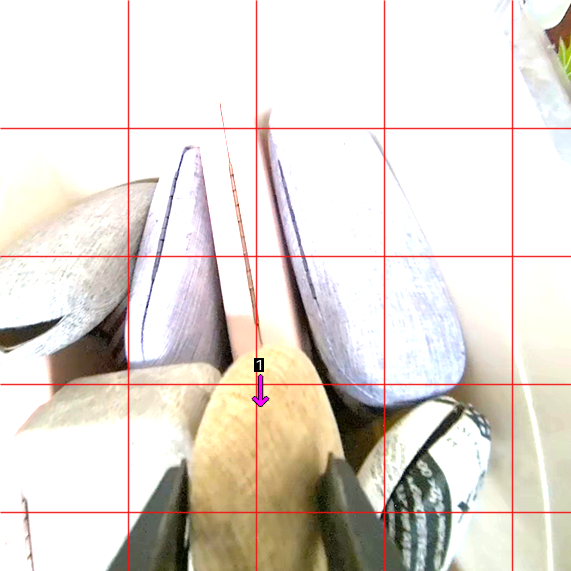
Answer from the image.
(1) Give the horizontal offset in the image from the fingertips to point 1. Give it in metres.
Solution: Right by 0.003 metres
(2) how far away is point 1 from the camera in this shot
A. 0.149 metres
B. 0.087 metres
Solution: B
